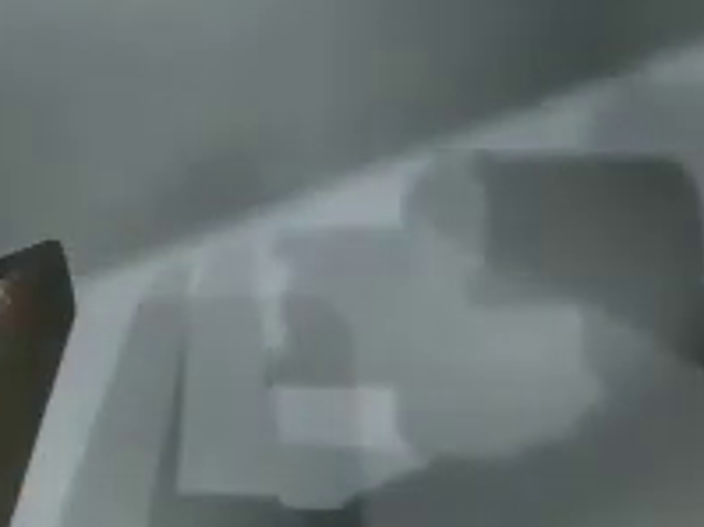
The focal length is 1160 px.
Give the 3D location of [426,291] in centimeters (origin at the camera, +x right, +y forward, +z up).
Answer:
(1.3, 19.2, -0.5)

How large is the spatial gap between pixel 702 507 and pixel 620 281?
0.040 metres

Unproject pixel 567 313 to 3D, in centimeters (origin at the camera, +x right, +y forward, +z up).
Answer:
(3.6, 18.9, -0.8)

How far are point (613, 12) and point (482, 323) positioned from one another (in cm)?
6.7

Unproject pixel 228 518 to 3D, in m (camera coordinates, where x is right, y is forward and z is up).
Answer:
(-0.019, 0.182, -0.041)

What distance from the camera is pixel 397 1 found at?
8.69 inches

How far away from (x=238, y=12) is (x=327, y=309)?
0.219 ft

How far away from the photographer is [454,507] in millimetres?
179

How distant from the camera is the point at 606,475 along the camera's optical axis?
178mm

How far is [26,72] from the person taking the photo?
0.761 ft

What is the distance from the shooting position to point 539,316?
18.9cm

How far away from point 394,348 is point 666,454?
47mm

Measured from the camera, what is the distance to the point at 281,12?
225mm

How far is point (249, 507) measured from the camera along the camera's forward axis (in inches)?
7.19

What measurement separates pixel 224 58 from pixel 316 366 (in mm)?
66

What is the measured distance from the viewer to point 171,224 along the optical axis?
8.11 inches

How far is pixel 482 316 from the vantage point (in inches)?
7.45
